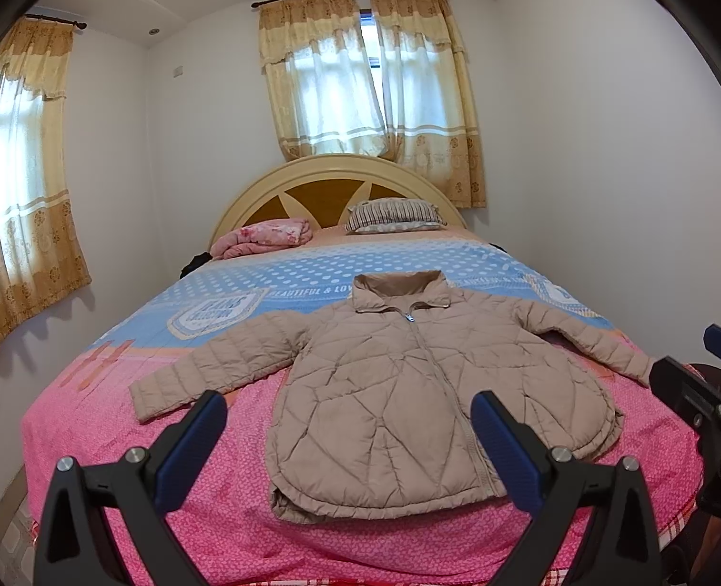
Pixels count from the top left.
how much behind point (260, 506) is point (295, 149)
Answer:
around 1.65 m
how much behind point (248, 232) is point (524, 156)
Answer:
around 0.25 m
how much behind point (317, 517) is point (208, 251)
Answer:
around 1.87 m
